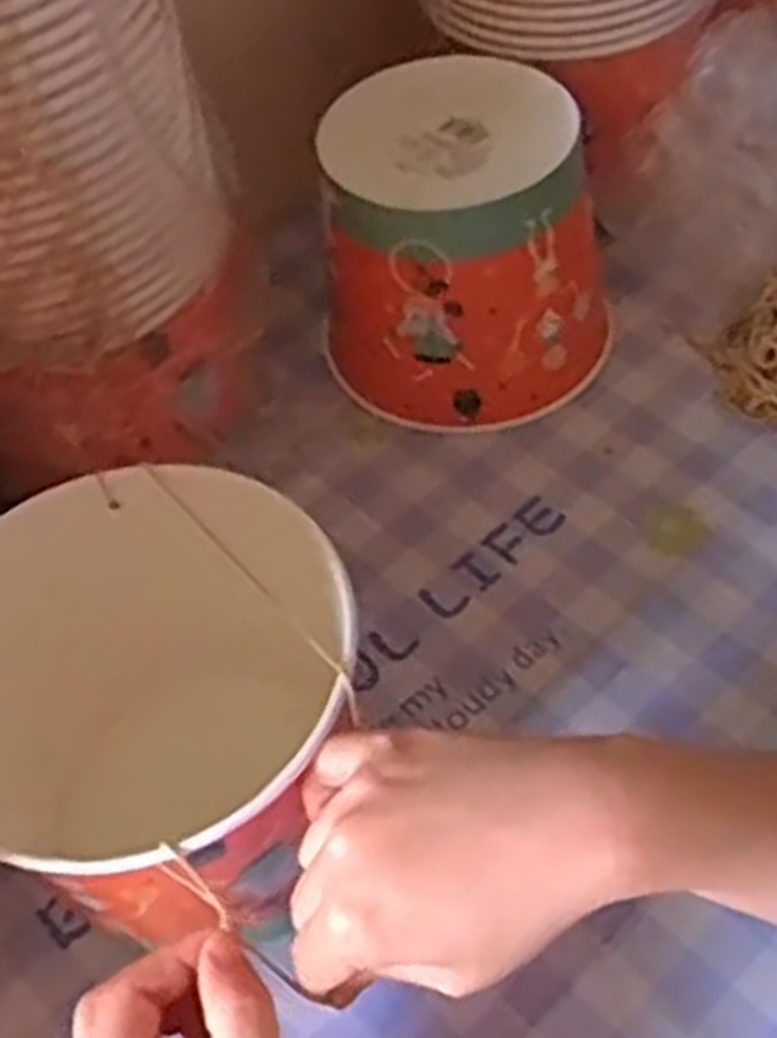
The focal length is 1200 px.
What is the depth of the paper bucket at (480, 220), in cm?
63.5
